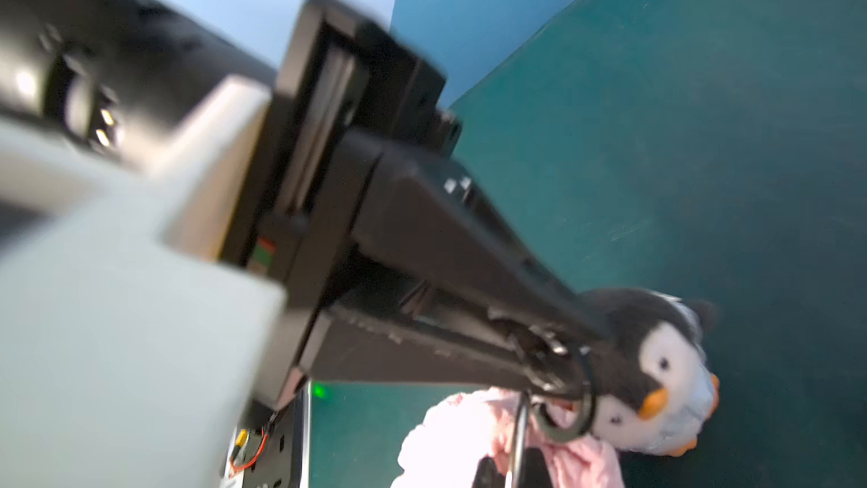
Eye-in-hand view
**Where does the penguin plush at pixel (668, 367) sit relative to the end effector, in its frame, along all three axes (cm)? A rough figure will do. Answer in JSON. Use signs: + is left and down and forward.**
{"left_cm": -6, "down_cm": 0, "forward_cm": 4}

